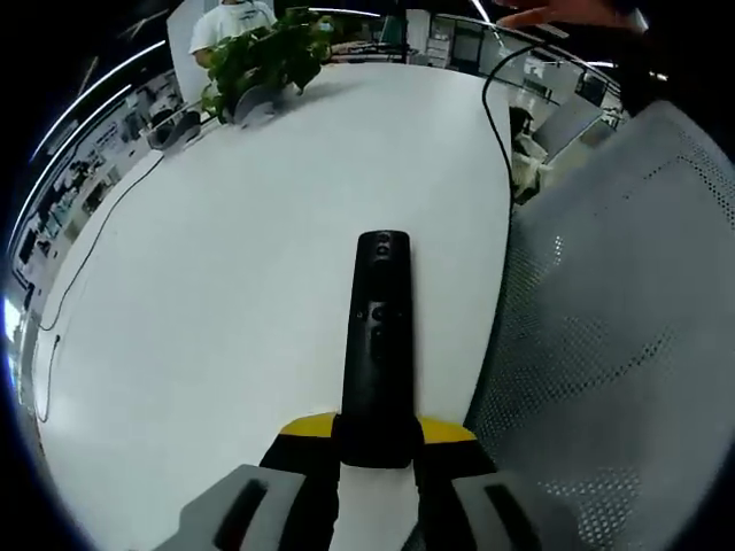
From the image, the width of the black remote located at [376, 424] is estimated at 3.4 centimeters.
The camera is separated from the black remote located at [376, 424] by 10.0 centimeters.
